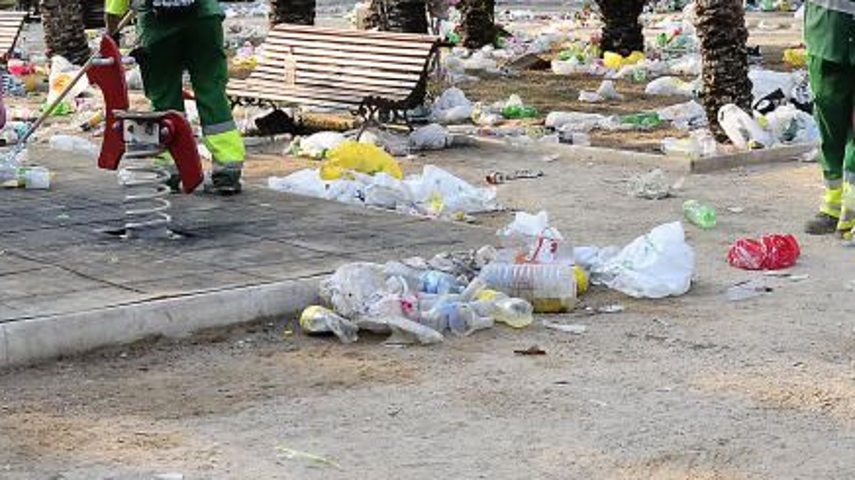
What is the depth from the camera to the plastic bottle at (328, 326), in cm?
791.8
